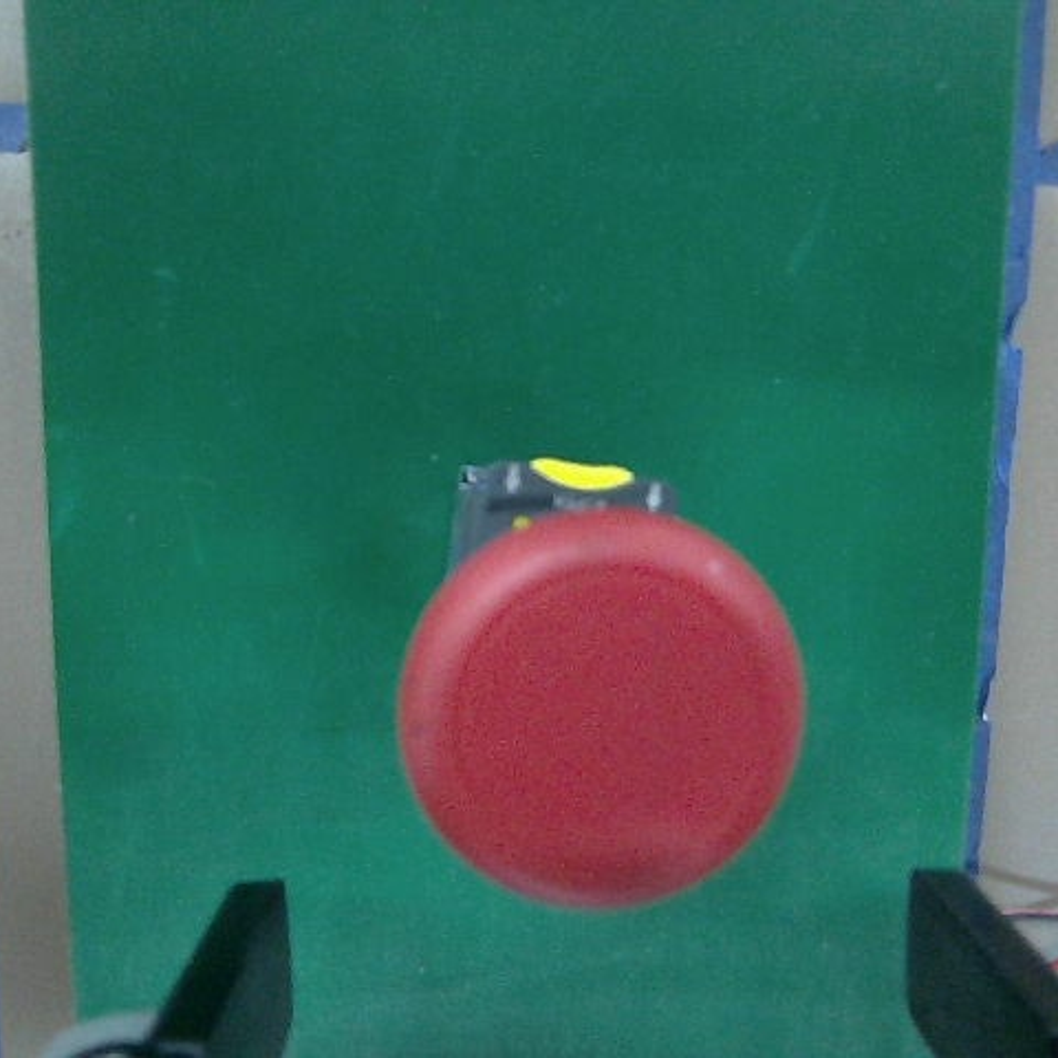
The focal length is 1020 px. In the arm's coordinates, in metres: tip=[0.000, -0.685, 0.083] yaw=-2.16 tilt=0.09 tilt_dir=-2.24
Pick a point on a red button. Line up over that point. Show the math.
Red button: at (602, 695)
Spot straight below the gripper: (582, 873)
Gap right in the image ≈ -0.001 m
Gap up in the image ≈ 0.038 m
Image right, in the arm's axes = (cos(yaw), sin(yaw)) = (cos(-2.16), sin(-2.16)) = (-0.556, -0.831)
Image up, in the arm's axes = (-sin(yaw), cos(yaw)) = (0.831, -0.556)
Move = gap right × image right + gap up × image up = -0.001 × (-0.556, -0.831) + 0.038 × (0.831, -0.556) = (0.032, -0.020) m
New position = tip + move = (0.000, -0.685) + (0.032, -0.020) = (0.032, -0.705) m
Distance to move = √(0.032² + (-0.020)²) = 0.038 m
Lined up to begin with (within 0.02 m)? 0.038 ≥ 0.02, so no
